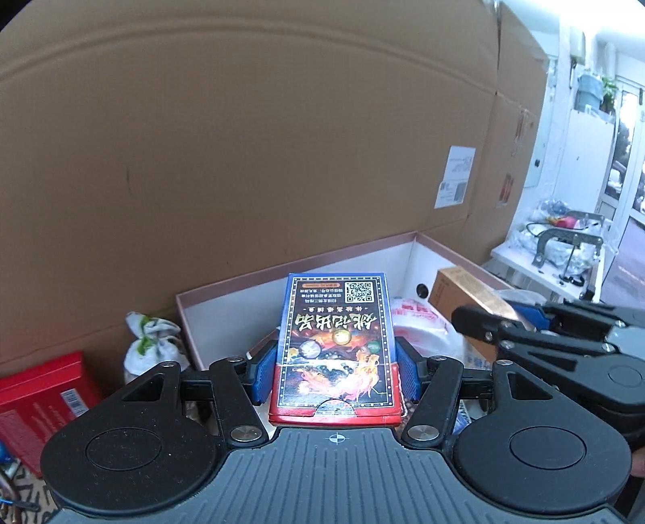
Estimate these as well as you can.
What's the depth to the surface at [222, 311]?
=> 25.3 centimetres
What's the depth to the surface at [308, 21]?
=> 16.7 centimetres
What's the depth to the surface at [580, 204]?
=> 85.6 centimetres
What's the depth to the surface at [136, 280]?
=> 19.7 centimetres
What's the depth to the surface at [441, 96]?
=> 28.5 centimetres
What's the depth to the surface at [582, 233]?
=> 48.7 centimetres
